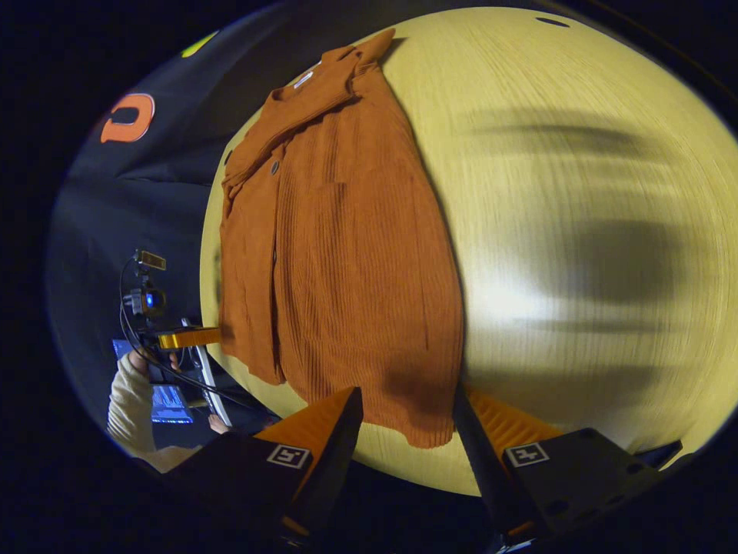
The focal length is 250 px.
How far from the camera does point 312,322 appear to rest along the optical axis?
0.718 ft

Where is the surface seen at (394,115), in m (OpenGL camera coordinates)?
(0.014, 0.148, -0.158)

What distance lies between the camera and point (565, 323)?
9.4cm

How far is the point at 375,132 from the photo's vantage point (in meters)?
0.181

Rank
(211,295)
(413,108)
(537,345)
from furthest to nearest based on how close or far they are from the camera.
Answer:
(211,295)
(413,108)
(537,345)

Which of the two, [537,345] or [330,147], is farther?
[330,147]

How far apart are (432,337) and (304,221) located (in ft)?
0.574

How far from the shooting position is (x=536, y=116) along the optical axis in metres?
0.099

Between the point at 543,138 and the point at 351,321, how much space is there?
7.77 inches

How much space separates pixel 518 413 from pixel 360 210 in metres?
0.183

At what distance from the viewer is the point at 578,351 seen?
87 millimetres

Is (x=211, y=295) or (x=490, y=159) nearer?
(x=490, y=159)

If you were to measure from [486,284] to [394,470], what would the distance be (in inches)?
8.38

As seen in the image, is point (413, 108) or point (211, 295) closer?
point (413, 108)

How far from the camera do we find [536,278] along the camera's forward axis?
0.106 meters

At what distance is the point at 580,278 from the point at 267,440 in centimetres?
16.5

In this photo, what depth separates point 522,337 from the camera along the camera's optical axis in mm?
110

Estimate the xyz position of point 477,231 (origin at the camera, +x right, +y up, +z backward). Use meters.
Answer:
(0.061, 0.030, -0.130)

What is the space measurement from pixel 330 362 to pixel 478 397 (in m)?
0.130

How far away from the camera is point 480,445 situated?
6.9cm

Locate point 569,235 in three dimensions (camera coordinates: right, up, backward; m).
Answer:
(0.101, 0.026, -0.094)

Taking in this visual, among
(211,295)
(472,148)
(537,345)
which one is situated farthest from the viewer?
(211,295)

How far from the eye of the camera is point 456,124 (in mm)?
138
